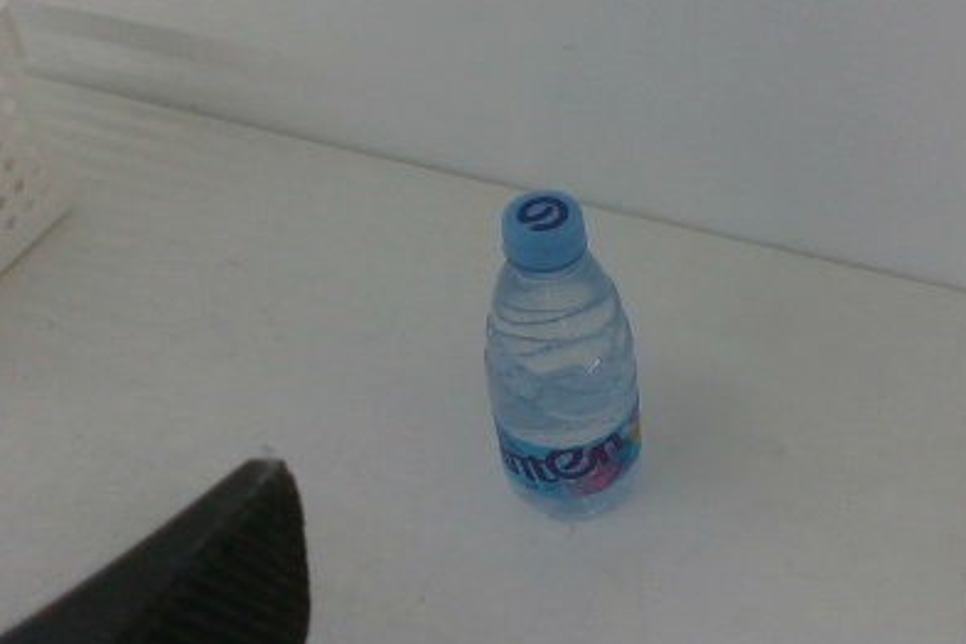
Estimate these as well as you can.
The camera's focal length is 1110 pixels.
Regardless of apparent size in the photo, which is smaller, the round blue cap located at 541,222 or the bottle?
the round blue cap

Vertically in the frame, which direction is the bottle from the round blue cap located at 541,222: down or up?
down

